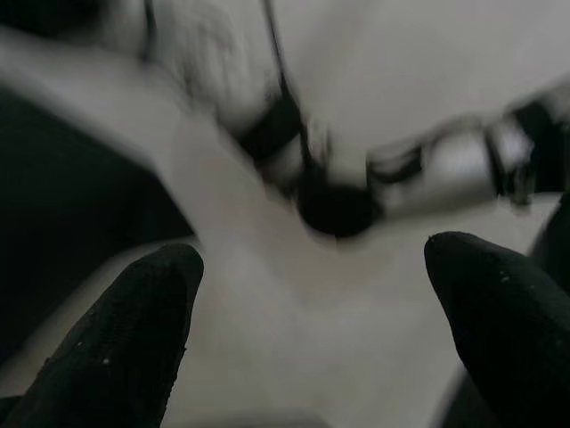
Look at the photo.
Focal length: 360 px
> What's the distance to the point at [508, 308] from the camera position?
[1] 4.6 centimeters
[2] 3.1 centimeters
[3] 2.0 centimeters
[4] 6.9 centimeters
4
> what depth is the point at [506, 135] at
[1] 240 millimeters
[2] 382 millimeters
1
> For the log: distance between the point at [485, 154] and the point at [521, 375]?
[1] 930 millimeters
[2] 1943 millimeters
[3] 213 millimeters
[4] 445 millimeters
3
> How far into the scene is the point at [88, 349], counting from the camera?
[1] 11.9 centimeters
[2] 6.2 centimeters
2
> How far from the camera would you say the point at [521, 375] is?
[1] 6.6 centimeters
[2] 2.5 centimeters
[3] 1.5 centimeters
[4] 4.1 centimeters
1
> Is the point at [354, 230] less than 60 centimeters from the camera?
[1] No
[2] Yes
2
